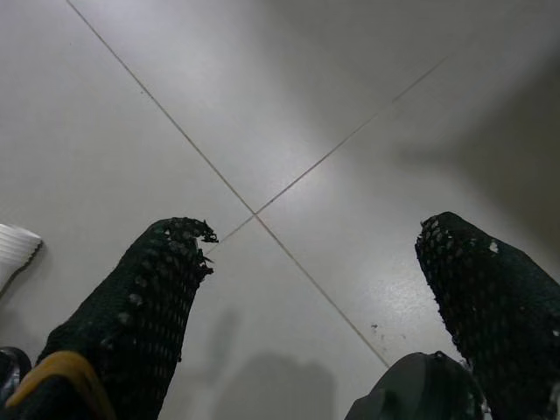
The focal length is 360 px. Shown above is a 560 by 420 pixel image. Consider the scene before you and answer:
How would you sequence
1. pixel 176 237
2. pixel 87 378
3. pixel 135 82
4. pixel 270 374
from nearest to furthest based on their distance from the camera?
pixel 87 378, pixel 176 237, pixel 270 374, pixel 135 82

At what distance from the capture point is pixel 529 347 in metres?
0.061

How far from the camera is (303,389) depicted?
38.0 cm

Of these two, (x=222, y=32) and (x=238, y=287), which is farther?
(x=222, y=32)

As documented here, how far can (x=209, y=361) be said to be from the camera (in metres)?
0.391

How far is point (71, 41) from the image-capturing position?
0.541 meters

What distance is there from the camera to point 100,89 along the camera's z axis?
510mm

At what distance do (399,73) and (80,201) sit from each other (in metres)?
0.453

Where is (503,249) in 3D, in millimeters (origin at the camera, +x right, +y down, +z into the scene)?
(46, 9, 74)

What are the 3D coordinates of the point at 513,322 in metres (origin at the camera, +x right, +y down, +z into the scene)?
(0.041, 0.021, 0.064)

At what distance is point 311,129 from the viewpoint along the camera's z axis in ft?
1.552

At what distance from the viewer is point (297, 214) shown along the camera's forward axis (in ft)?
1.445

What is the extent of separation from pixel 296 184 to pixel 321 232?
69 mm

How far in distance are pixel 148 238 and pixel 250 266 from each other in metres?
0.347

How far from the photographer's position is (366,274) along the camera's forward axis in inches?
16.30

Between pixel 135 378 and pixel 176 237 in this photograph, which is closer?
pixel 135 378

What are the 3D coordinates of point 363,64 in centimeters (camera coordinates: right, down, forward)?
(11.2, -19.7, 49.4)

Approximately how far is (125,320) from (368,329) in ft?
1.229

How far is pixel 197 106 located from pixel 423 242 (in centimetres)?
44.9

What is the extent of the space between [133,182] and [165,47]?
0.704 ft

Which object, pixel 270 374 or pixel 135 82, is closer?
pixel 270 374

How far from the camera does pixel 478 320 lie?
75 millimetres

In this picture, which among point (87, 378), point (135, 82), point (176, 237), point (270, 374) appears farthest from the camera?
point (135, 82)
